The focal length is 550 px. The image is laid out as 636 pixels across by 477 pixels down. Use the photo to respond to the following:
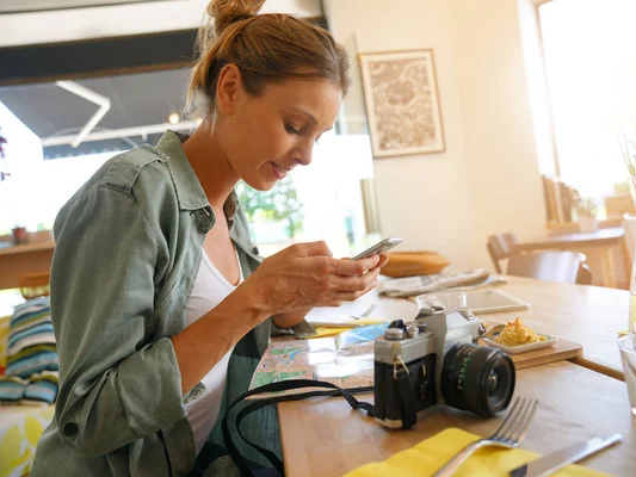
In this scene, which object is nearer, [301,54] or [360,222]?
[301,54]

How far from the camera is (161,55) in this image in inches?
166

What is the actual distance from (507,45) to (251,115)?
11.7 ft

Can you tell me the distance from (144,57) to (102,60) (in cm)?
32

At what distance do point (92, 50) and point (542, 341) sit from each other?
420 centimetres

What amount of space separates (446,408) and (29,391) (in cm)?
225

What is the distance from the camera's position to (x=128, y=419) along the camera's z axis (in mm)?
740

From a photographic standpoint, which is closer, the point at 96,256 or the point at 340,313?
the point at 96,256

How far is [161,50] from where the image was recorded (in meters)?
4.22

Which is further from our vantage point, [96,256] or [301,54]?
[301,54]

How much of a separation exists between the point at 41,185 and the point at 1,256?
88cm

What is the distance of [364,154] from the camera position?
3.81 meters

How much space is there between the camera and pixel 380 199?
4031 millimetres

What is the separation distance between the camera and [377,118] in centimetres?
395

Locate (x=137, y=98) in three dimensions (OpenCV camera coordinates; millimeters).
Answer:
(-1689, -1314, 5131)

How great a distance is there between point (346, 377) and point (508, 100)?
372cm

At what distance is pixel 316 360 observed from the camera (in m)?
0.99

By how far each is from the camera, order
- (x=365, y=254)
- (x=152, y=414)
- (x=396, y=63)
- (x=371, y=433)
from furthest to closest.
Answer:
1. (x=396, y=63)
2. (x=365, y=254)
3. (x=152, y=414)
4. (x=371, y=433)

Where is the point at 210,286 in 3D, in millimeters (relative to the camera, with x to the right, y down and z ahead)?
(-203, 91, 1032)

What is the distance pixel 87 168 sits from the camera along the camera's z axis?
4.96 m

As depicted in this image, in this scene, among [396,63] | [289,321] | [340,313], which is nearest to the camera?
[289,321]

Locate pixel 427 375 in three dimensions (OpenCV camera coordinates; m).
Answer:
(0.13, 0.17, 0.66)

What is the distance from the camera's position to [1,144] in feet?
13.6
